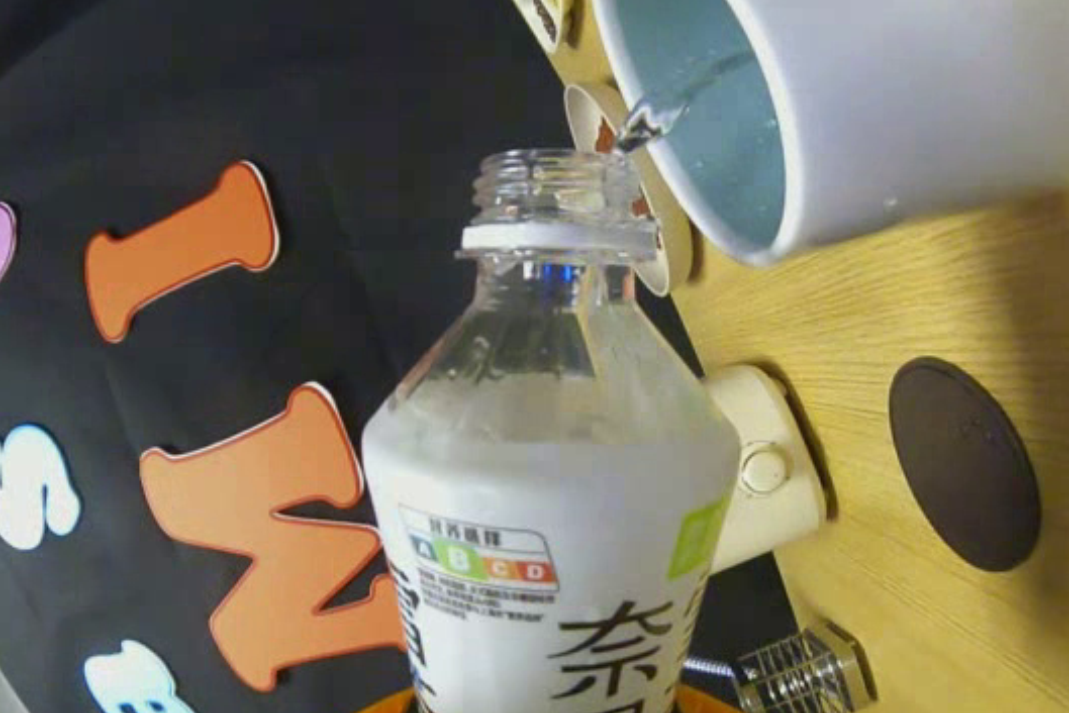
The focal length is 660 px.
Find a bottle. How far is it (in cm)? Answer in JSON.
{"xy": [550, 439], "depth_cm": 8.1}
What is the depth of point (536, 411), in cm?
8.3
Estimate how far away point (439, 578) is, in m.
0.088
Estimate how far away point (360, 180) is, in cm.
60.5
